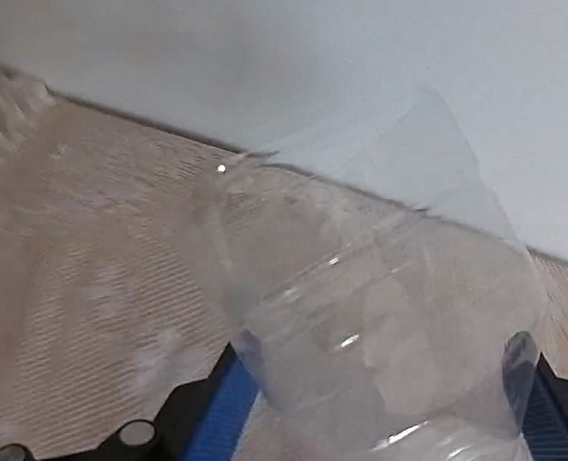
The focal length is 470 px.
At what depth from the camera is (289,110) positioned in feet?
0.65

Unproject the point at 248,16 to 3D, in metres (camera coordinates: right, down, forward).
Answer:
(-0.017, -0.084, 0.172)

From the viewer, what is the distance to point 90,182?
0.21 m

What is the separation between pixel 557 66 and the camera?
12.9 cm

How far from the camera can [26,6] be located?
0.22m

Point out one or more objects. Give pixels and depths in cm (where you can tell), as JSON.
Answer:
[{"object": "clear plastic bottle", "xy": [389, 328]}, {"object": "bed", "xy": [10, 306], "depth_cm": 18.4}]

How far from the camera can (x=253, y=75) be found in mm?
193

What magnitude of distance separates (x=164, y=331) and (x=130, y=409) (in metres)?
0.03

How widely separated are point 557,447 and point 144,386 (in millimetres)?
142

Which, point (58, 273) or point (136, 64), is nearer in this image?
point (58, 273)

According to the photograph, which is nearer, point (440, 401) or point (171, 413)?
point (171, 413)

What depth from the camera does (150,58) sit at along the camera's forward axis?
21.2 centimetres

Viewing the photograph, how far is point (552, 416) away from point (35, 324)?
19.3cm

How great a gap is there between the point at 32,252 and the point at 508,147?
0.21 m

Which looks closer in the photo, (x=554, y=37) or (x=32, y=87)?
(x=554, y=37)

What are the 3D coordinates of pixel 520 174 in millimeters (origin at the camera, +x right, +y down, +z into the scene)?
(94, -23, 169)

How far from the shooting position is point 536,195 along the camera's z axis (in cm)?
17.1

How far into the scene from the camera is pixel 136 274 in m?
0.19
